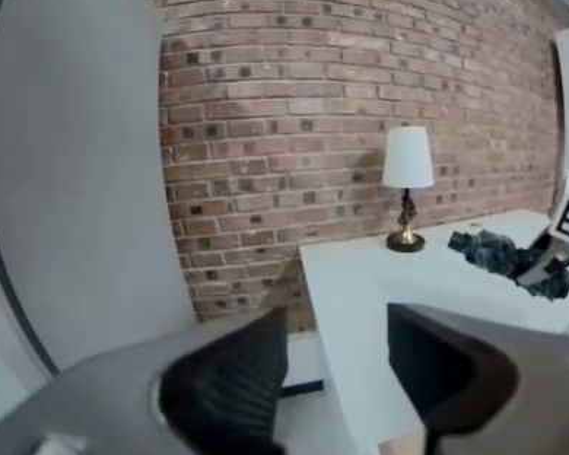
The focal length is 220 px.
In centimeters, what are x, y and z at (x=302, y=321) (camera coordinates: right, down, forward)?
(6.3, 37.2, 84.7)

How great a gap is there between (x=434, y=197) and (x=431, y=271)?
389 millimetres

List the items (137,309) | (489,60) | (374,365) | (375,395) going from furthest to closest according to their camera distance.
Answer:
(489,60)
(137,309)
(374,365)
(375,395)

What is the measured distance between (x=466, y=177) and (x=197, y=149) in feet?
3.352

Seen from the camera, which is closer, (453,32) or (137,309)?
(137,309)

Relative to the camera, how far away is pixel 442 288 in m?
0.423

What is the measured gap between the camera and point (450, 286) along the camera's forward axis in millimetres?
421

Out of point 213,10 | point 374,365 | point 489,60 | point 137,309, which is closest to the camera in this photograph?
point 374,365

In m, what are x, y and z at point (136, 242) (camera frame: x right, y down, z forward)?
(-0.319, 0.039, 0.450)

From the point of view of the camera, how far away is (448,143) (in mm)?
660

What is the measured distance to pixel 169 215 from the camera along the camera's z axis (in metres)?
0.688

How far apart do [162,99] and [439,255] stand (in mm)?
958

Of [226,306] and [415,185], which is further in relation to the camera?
[226,306]

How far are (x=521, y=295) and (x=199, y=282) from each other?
3.031 ft

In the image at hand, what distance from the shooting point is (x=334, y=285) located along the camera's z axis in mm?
514

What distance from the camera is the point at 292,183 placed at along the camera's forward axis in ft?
2.231

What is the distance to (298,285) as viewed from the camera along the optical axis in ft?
2.600

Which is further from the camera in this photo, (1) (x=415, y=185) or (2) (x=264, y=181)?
(2) (x=264, y=181)

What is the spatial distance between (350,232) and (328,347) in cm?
46.6

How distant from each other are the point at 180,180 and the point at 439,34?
3.581 ft

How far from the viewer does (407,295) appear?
1.409ft

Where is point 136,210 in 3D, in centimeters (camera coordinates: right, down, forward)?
(-32.6, -2.9, 45.6)

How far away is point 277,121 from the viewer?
2.032ft
